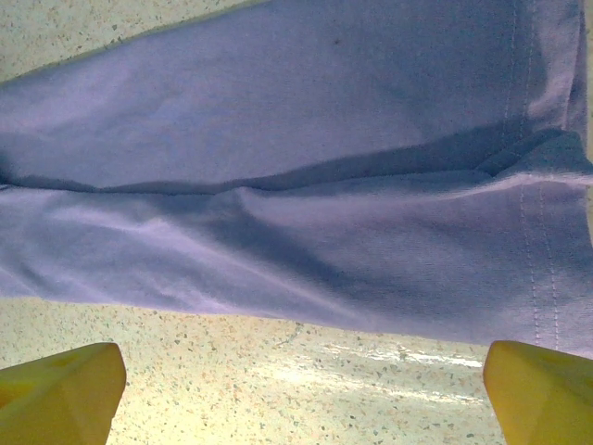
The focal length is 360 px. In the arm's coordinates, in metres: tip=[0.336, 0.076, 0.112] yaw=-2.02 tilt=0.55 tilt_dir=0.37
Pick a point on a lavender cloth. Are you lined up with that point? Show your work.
Lavender cloth: pixel (350, 164)
Going straight down, the gripper lands at: (381, 280)
Offset right in the image ≈ -0.017 m
Offset up in the image ≈ 0.056 m
Image right, in the arm's axes = (cos(yaw), sin(yaw)) = (cos(-2.02), sin(-2.02)) = (-0.434, -0.901)
Image up, in the arm's axes = (-sin(yaw), cos(yaw)) = (0.901, -0.434)
Move = offset right * image right + offset up * image up = -0.017 * (-0.434, -0.901) + 0.056 * (0.901, -0.434) = (0.058, -0.009) m
Goal = tip + move = (0.336, 0.076) + (0.058, -0.009) = (0.394, 0.067) m
Distance to move = sqrt(0.058^2 + (-0.009)^2) = 0.059 m
Lined up (within 0.02 m)? 0.059 >= 0.02, so no
